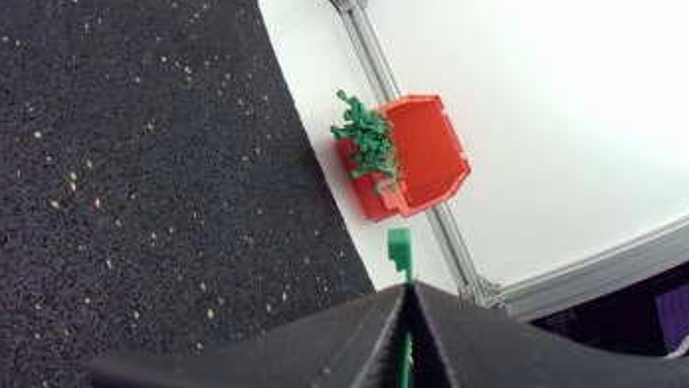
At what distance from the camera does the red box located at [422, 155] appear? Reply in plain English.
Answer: The range from the camera to the red box located at [422, 155] is 743 mm.
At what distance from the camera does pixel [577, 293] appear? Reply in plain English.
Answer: The range from the camera to pixel [577, 293] is 777 mm.
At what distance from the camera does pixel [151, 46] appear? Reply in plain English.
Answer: The range from the camera to pixel [151, 46] is 338 mm.
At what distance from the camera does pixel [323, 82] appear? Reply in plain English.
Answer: The range from the camera to pixel [323, 82] is 664 mm.
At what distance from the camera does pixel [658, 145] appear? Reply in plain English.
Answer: The range from the camera to pixel [658, 145] is 693 mm.
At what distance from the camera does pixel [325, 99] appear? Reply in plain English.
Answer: The range from the camera to pixel [325, 99] is 644 mm.
